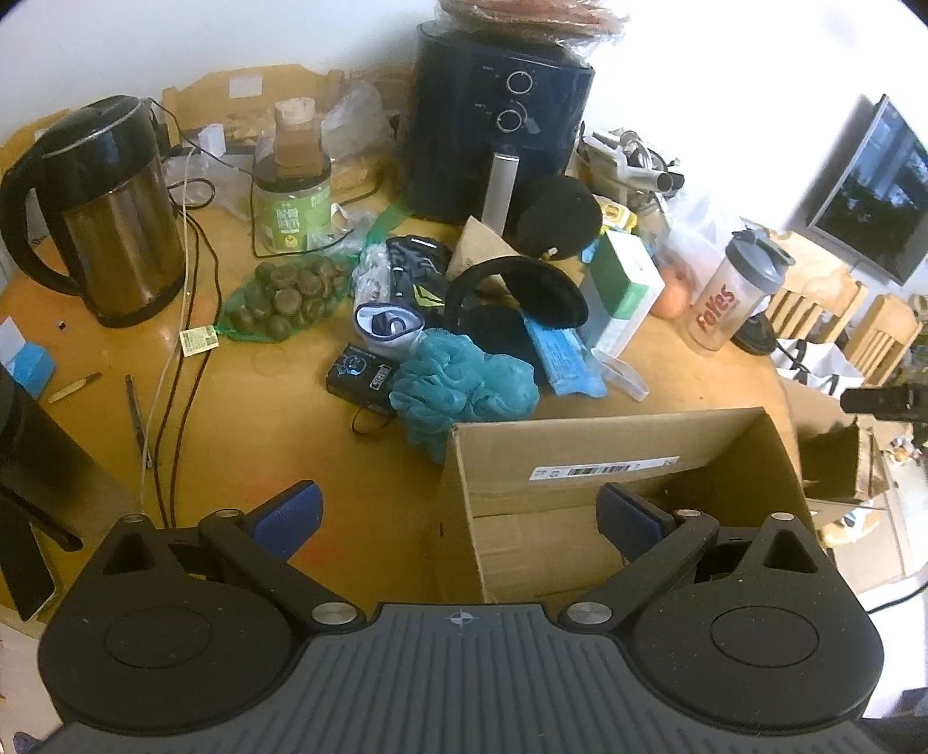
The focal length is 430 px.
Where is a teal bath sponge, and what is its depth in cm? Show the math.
Location: (464, 392)
Edge pixels: (397, 414), (512, 356)
Span in the image = √((512 − 397)² + (414 − 356)²) = 129 px
Real span ≈ 10.5 cm
Distance = focal length × real span ÷ span in the image = 430 × 10.5 ÷ 129 = 35.0 cm
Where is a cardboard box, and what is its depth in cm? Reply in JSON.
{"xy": [615, 464], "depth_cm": 29.4}
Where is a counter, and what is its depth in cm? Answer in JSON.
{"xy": [278, 418], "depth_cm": 39.2}
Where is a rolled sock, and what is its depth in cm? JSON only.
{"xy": [385, 325], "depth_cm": 40.5}
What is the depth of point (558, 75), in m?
0.42
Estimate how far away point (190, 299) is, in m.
0.45
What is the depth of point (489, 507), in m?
0.34
